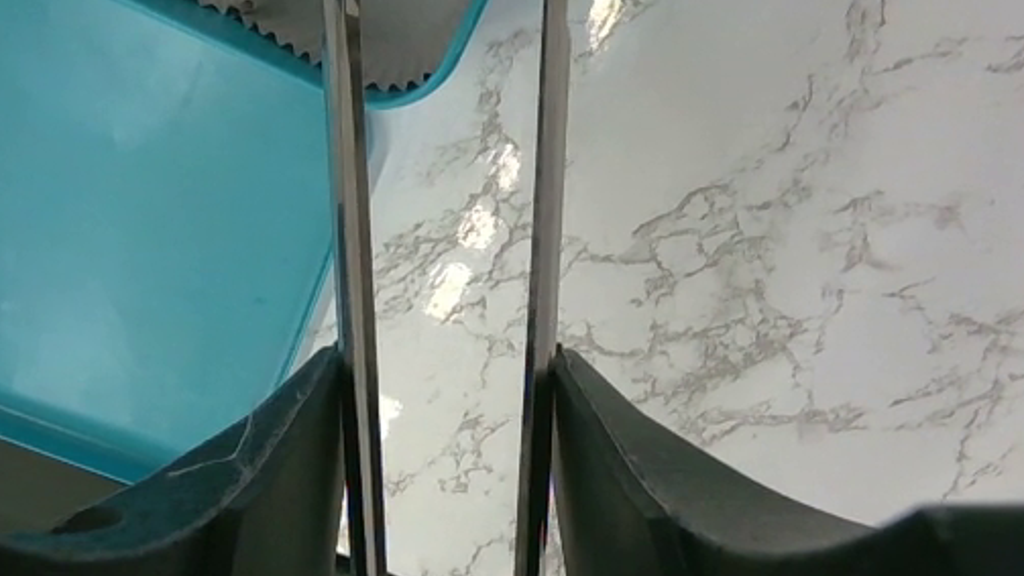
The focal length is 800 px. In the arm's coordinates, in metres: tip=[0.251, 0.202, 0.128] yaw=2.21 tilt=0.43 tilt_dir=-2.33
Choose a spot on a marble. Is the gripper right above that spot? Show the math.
Marble: at (837, 216)
Where the gripper would land: (476, 162)
Offset right in the image ≈ 0.117 m
Offset up in the image ≈ -0.016 m
Image right, in the arm's axes = (cos(yaw), sin(yaw)) = (cos(2.21), sin(2.21)) = (-0.597, 0.803)
Image up, in the arm's axes = (-sin(yaw), cos(yaw)) = (-0.803, -0.597)
Move = offset right * image right + offset up * image up = 0.117 * (-0.597, 0.803) + (-0.016) * (-0.803, -0.597) = (-0.057, 0.104) m
New position = tip + move = (0.251, 0.202) + (-0.057, 0.104) = (0.194, 0.306) m
Distance to move = sqrt((-0.057)^2 + 0.104^2) = 0.119 m
Lined up (within 0.02 m)? 0.119 >= 0.02, so no
